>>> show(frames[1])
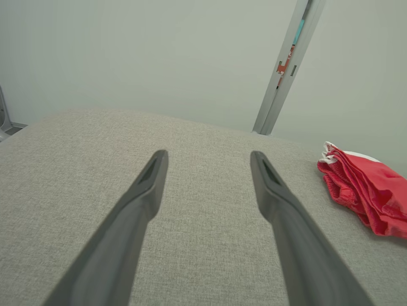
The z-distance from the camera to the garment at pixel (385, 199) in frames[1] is 258 millimetres.
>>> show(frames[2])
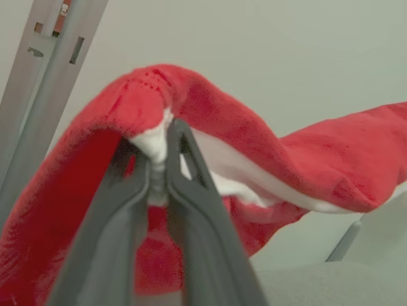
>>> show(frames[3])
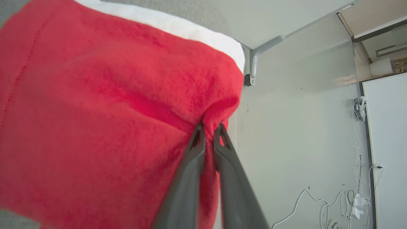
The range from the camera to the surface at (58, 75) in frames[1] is 705 millimetres.
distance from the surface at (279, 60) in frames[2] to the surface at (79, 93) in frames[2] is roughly 341 millimetres
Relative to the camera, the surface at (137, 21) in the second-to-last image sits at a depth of 460 millimetres.
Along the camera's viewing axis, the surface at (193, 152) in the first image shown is 345 millimetres out.
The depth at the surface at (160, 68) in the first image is 683 millimetres.
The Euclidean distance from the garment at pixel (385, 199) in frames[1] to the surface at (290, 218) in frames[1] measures 278 millimetres.
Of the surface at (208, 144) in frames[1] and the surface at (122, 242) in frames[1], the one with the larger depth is the surface at (208, 144) in frames[1].
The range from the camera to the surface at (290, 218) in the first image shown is 70 millimetres.
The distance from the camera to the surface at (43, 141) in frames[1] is 312 millimetres.
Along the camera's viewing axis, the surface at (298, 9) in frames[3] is 602 millimetres out.
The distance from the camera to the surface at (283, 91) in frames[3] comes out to 1087 millimetres.
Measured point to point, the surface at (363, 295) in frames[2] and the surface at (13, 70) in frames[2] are 475 millimetres apart.
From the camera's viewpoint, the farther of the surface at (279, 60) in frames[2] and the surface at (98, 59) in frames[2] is the surface at (279, 60) in frames[2].
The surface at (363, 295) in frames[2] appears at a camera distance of 476 millimetres.
